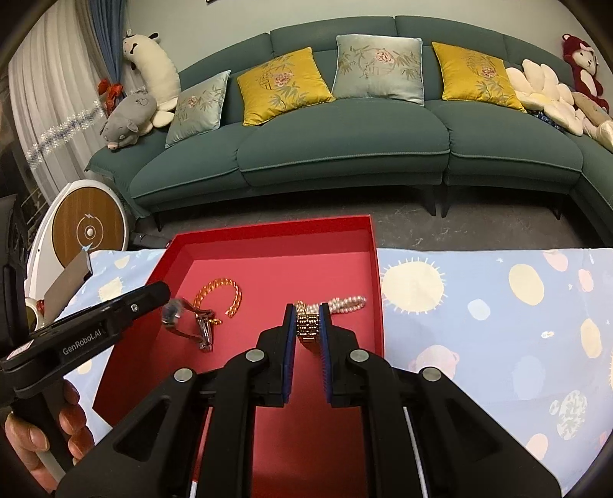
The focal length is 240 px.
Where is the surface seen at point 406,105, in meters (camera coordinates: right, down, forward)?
(0.371, -0.535, 0.706)

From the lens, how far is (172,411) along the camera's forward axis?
4.6cm

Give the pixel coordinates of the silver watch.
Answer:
[184,320]

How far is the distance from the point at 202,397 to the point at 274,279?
0.190 m

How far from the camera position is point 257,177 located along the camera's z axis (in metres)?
0.777

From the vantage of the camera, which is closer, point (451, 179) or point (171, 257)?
point (171, 257)

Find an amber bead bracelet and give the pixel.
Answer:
[220,293]

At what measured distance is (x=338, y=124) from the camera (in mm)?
678

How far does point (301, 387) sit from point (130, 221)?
137.4cm

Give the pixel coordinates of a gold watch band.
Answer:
(307, 326)

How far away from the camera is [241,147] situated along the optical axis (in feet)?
2.497

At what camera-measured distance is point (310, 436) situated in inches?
5.13

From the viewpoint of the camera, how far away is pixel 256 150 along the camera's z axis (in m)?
0.731

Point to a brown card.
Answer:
(69,283)

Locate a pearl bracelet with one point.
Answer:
[345,302]

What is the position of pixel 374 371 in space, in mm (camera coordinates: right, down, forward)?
(22, 41, 68)

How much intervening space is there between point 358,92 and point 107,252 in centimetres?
107.1

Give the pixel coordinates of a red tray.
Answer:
[374, 276]

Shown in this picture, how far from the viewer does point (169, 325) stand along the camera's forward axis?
0.170 m

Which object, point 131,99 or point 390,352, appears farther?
point 131,99

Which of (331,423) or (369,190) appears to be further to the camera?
(369,190)

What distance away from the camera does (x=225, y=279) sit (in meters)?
0.257

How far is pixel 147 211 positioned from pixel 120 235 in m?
0.203
